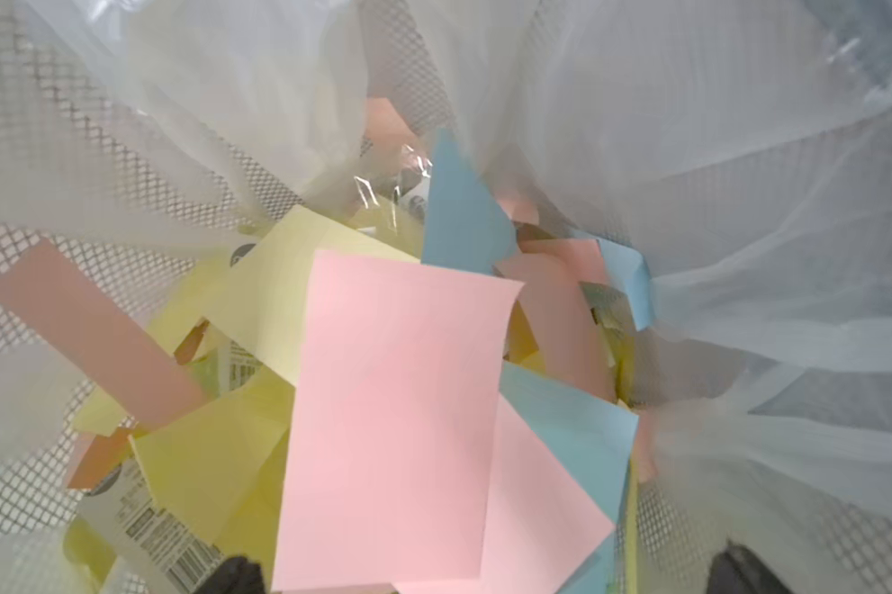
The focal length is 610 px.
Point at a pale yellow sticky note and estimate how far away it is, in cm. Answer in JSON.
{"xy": [202, 458], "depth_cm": 17.0}
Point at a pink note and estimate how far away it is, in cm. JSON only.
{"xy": [551, 526], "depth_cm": 15.4}
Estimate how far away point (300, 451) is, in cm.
14.3
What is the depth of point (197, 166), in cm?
17.9
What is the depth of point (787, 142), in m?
0.119
